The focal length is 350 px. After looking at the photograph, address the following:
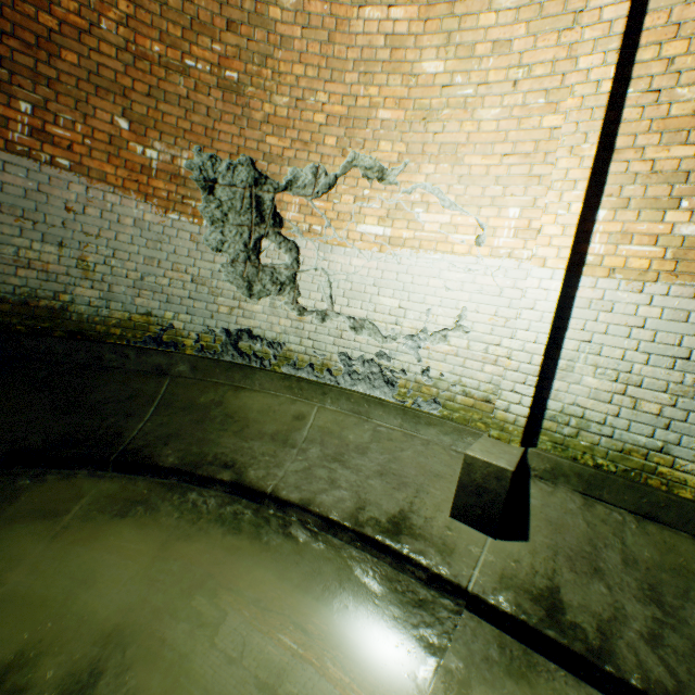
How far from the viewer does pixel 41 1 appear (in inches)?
116

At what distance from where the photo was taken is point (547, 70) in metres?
2.84

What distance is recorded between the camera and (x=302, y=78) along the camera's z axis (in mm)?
3518

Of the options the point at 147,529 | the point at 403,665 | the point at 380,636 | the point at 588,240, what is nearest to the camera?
the point at 403,665

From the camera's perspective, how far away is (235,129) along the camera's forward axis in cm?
376

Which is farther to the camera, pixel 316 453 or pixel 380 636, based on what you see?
pixel 316 453

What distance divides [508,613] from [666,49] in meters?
3.88

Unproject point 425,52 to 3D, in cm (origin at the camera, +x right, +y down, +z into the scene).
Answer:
(70, -267, 314)

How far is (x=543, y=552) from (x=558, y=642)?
0.71m

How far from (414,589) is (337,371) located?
2301 mm

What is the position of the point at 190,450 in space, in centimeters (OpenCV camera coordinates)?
(-135, 88, 298)

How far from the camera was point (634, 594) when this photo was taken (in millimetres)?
2174

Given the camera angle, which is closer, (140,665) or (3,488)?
(140,665)

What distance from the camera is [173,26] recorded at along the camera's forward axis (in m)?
3.27

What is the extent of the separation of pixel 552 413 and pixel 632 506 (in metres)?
0.86

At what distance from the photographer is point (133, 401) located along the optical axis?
11.4ft

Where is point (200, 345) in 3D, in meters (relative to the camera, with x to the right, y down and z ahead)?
(-1.74, -0.02, 4.11)

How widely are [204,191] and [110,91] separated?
1.15 meters

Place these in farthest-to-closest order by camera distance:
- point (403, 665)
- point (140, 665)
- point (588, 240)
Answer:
point (588, 240), point (403, 665), point (140, 665)

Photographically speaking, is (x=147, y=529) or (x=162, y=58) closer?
(x=147, y=529)

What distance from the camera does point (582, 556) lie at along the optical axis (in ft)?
7.89

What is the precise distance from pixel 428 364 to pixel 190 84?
3762mm

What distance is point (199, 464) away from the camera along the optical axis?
9.18 feet
